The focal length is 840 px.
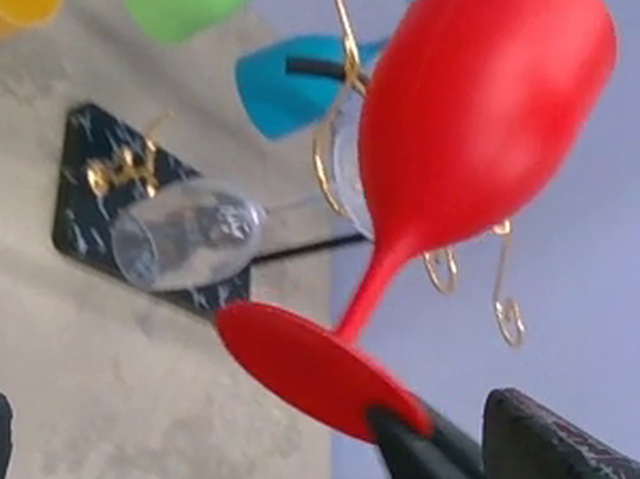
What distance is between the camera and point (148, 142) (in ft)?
2.550

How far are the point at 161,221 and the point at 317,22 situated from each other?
1.953 feet

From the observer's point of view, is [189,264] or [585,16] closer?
[585,16]

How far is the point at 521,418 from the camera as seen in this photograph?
0.419ft

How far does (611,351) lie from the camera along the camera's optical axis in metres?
0.925

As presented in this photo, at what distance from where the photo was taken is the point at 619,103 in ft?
3.407

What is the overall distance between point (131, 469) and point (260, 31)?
1.929 feet

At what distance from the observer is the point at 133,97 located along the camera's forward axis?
0.803m

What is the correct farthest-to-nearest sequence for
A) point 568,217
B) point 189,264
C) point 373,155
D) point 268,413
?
point 568,217 > point 268,413 > point 189,264 > point 373,155

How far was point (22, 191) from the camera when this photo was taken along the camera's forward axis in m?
0.650

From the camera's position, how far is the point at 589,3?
0.300 metres

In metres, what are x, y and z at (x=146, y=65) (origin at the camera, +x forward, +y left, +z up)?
(0.832, 0.174, 0.174)

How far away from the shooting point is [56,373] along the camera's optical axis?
64.4 centimetres

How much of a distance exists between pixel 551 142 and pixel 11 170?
479 millimetres

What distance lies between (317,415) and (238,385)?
606mm

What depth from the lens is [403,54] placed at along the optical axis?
297 mm

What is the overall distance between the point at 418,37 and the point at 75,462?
19.00 inches

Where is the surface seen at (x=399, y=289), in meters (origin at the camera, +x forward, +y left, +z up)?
(1.083, -0.102, -0.066)

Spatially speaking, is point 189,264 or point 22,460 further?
point 22,460

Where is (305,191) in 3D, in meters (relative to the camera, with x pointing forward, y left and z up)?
(1.081, 0.020, 0.062)

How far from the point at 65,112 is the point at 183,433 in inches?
12.14

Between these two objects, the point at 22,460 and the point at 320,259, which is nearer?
the point at 22,460

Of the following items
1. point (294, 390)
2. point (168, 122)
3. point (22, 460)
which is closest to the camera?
point (294, 390)
